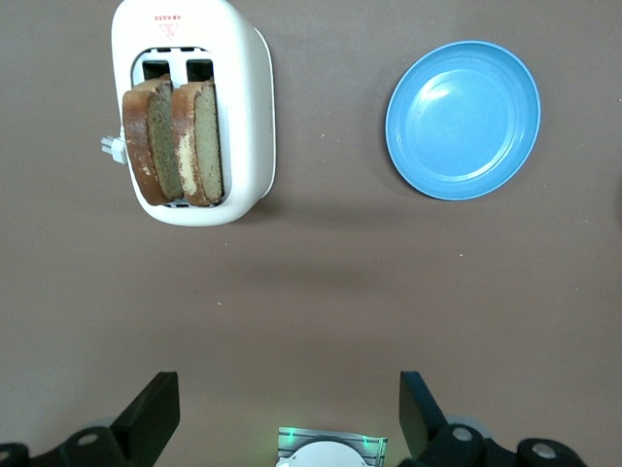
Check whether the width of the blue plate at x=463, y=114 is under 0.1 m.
nope
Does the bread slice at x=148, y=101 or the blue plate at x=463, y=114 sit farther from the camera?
the blue plate
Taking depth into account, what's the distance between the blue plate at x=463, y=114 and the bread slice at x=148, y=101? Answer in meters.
approximately 0.388 m
